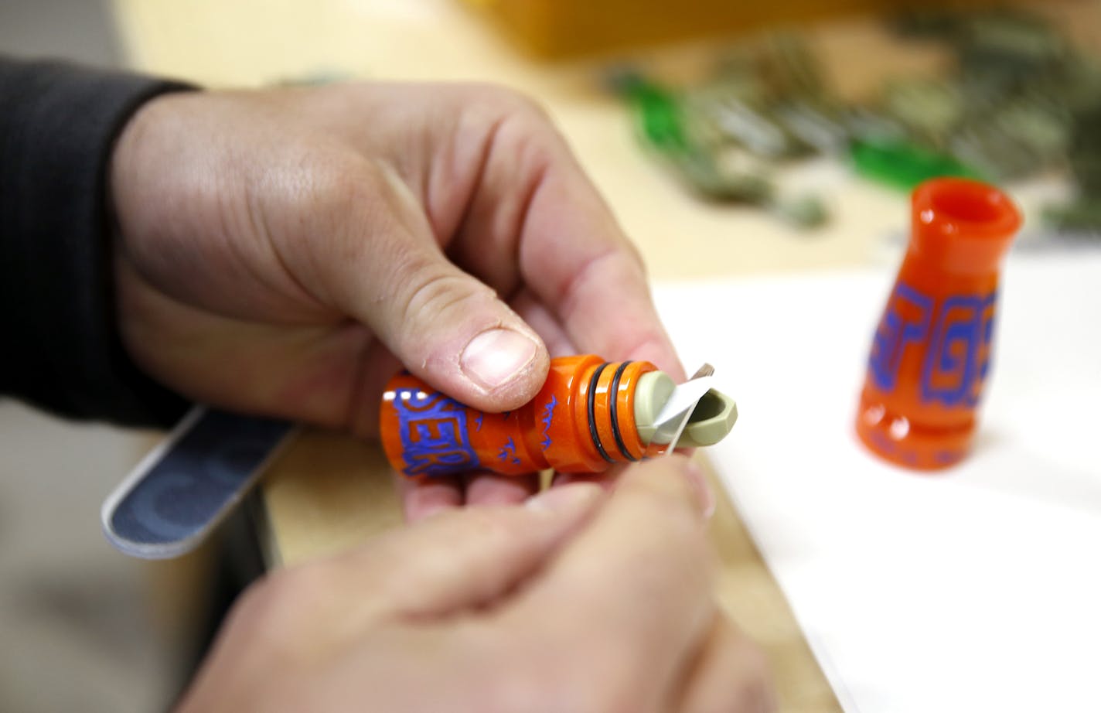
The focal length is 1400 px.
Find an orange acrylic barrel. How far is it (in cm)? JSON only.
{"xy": [938, 326], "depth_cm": 35.8}
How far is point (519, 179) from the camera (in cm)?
39.2
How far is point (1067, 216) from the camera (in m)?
0.485
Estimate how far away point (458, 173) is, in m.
0.391
